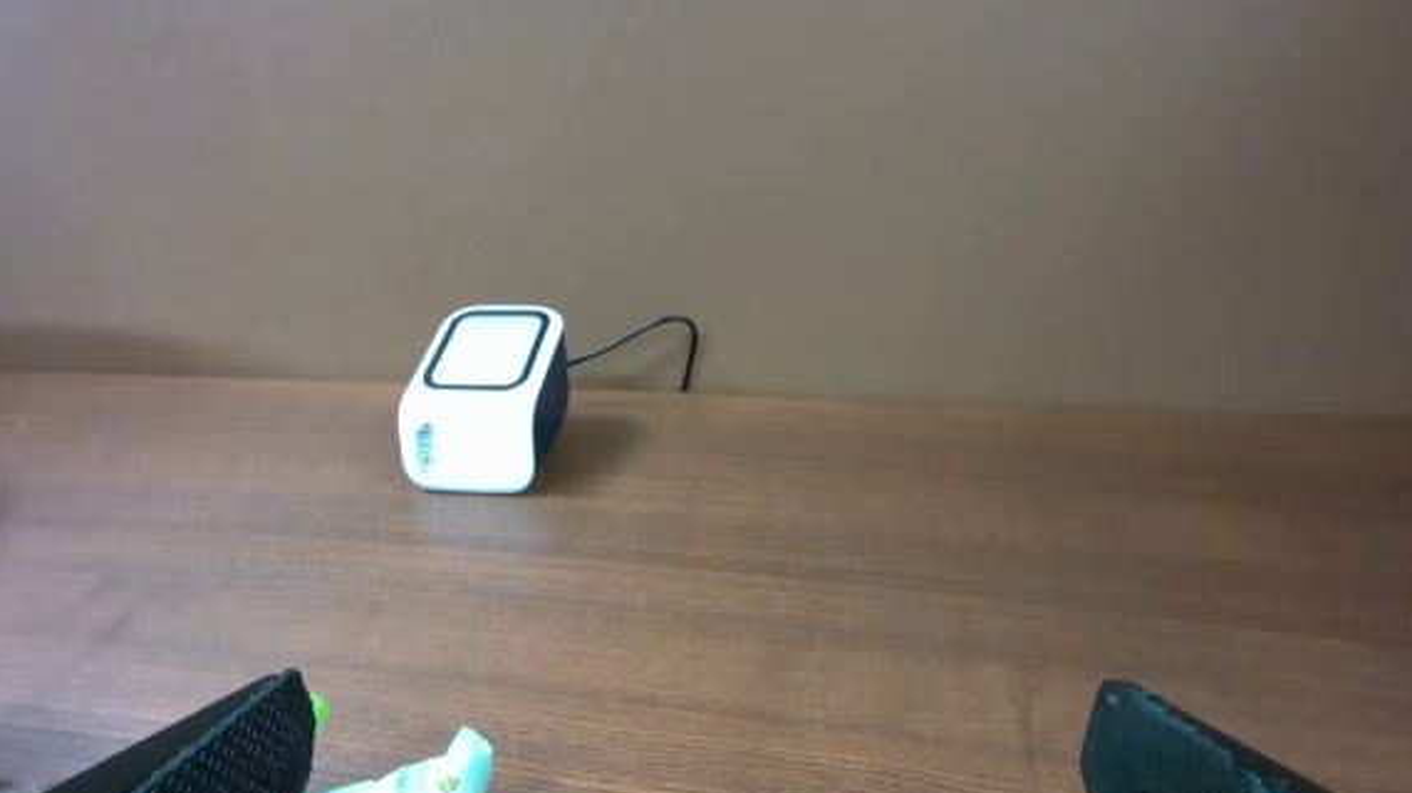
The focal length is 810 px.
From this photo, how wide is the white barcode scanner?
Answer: Roughly 4.1 inches.
